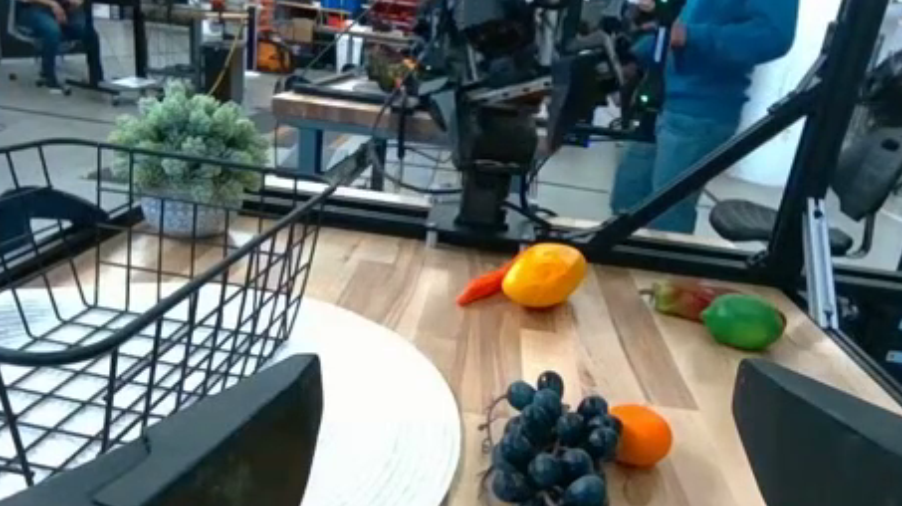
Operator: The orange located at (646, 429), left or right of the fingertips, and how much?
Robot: 8.9 cm right.
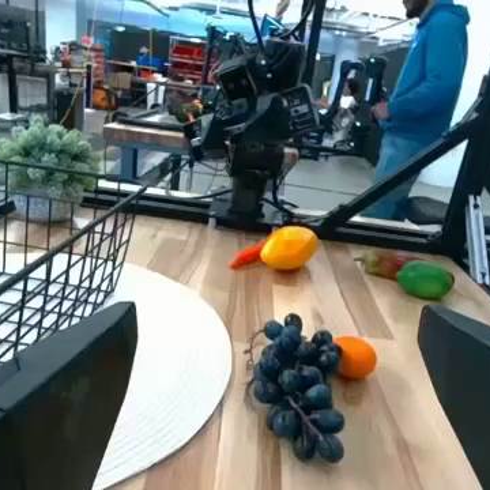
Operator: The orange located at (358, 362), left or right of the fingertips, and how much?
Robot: 8.8 cm right.
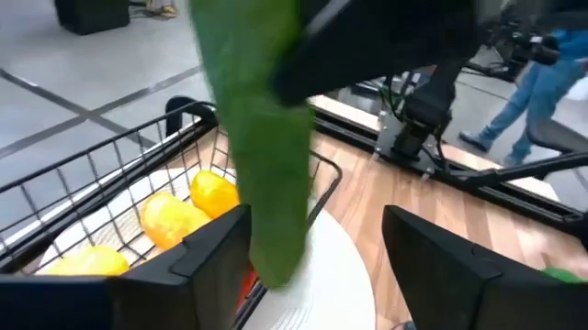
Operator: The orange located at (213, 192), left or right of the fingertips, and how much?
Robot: 11.8 cm left.
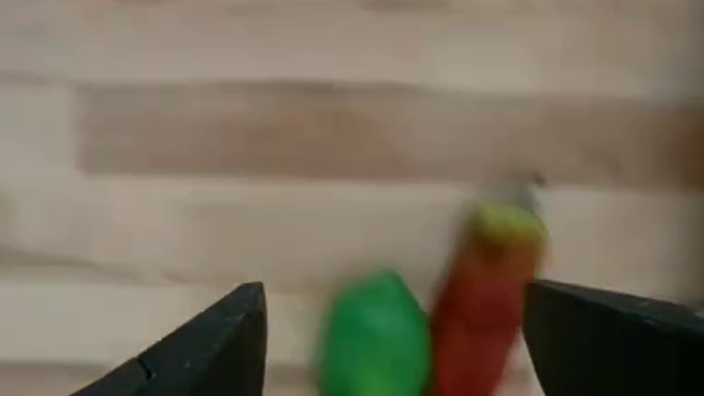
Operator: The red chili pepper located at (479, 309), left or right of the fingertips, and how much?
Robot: 4.6 cm right.
